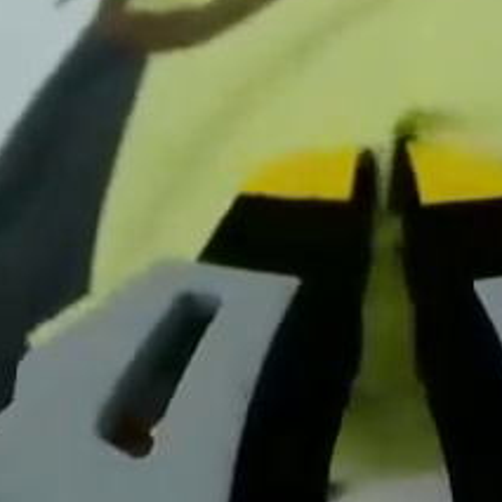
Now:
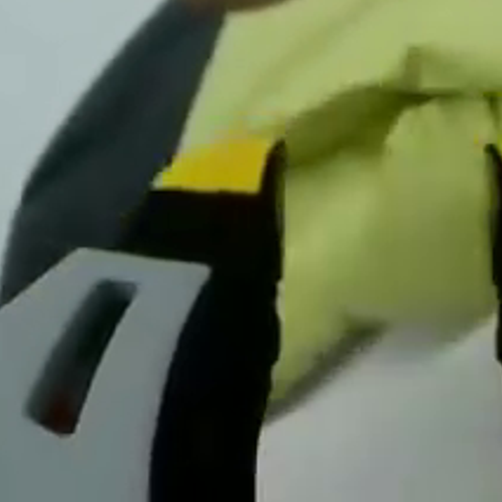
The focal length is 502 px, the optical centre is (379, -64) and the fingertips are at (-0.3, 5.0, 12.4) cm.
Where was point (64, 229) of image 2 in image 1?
out of view
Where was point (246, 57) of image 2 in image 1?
[172, 111]
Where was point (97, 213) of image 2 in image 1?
[16, 288]
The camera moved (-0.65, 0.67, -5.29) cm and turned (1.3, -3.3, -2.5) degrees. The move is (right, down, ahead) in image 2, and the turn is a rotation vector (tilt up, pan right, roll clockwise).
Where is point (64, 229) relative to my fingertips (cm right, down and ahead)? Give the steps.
In image 1: out of view, so can't triangulate
Depth by eye ≈ 15.0 cm
Right of the camera ≈ -13.0 cm
Down from the camera ≈ 12.1 cm
Offset = (right, down, depth) - fingertips = (-13.0, 12.1, 15.0) - (-0.3, 5.0, 12.4) = (-12.7, 7.1, 2.6) cm
Would closing now pinch that exact spot? no
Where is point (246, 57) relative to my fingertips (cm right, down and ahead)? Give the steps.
In image 1: (172, 111)
Lens distortion: too large to triangulate
Depth by eye ≈ 21.0 cm
Right of the camera ≈ -5.8 cm
Down from the camera ≈ 5.3 cm
Offset = (right, down, depth) - fingertips = (-5.8, 5.3, 21.0) - (-0.3, 5.0, 12.4) = (-5.5, 0.3, 8.6) cm
Would closing now pinch that exact spot? no
